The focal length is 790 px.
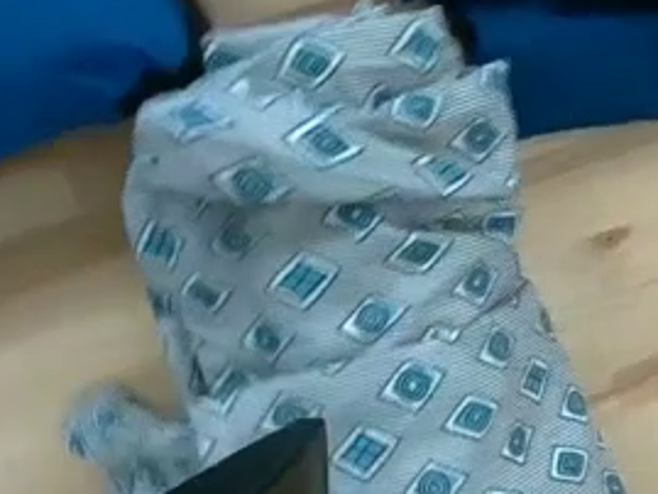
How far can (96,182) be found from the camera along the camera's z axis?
362 mm

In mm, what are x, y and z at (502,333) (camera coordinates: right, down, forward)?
(66, 33, 292)

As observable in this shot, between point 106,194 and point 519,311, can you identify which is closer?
point 519,311

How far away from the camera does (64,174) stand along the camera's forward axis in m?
0.362

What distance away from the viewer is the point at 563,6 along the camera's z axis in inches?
12.48

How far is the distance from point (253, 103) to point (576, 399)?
0.177m

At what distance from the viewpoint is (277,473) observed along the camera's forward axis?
0.282 ft

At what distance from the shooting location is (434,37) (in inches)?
11.49

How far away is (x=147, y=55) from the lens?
0.301m

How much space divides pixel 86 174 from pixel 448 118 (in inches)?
6.56

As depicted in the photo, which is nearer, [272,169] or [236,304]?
[272,169]

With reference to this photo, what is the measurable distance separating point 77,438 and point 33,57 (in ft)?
0.514

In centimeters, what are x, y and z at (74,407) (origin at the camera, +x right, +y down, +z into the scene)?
(-10.9, 7.1, 36.4)

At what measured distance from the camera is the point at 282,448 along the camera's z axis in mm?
94

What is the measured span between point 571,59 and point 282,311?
0.155 metres

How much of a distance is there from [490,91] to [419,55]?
0.029m

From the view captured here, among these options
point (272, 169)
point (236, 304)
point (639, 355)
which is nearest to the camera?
point (272, 169)

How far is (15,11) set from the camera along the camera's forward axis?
0.290 meters

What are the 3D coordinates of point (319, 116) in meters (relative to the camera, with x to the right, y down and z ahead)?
(-0.002, -0.042, 0.263)

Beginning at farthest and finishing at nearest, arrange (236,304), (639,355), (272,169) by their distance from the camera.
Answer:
(639,355), (236,304), (272,169)

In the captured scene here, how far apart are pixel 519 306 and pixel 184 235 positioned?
0.130 meters

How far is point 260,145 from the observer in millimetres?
259

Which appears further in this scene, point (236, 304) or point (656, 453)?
point (656, 453)
